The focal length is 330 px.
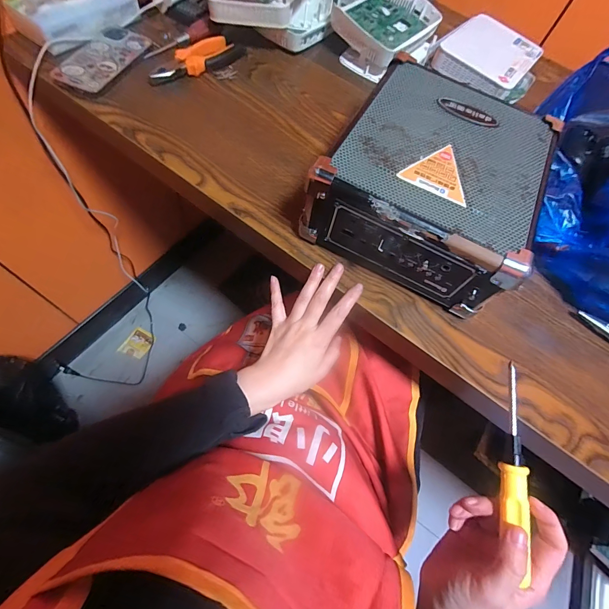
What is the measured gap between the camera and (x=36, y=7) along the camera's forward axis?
1.366ft

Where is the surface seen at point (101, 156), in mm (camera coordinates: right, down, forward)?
(-425, -309, 689)

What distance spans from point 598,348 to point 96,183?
0.912 meters

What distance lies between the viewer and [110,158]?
70.9cm

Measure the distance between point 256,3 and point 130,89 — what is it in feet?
0.691

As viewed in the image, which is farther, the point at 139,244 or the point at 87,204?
the point at 139,244

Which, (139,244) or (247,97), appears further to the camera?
(139,244)

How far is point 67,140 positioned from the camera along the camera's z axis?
0.606 meters

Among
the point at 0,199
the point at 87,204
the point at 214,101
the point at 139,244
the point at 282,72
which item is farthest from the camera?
the point at 139,244

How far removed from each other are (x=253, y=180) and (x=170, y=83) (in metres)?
0.194

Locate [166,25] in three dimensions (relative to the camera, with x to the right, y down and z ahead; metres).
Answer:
(-0.221, -0.447, 0.529)

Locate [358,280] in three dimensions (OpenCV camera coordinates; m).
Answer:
(0.061, -0.027, 0.372)

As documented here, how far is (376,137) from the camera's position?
329mm

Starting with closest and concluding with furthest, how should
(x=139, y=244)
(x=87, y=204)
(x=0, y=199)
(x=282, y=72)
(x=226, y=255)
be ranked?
1. (x=282, y=72)
2. (x=0, y=199)
3. (x=87, y=204)
4. (x=139, y=244)
5. (x=226, y=255)

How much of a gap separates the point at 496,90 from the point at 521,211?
25.3 cm

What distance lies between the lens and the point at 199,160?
415mm

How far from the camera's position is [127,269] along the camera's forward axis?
0.903 meters

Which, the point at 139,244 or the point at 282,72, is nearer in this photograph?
the point at 282,72

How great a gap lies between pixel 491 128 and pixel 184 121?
374 mm

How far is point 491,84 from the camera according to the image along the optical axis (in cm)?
44.8

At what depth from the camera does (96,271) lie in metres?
0.901

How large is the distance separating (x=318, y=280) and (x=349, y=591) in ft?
0.851

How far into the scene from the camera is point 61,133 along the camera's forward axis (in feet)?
1.908
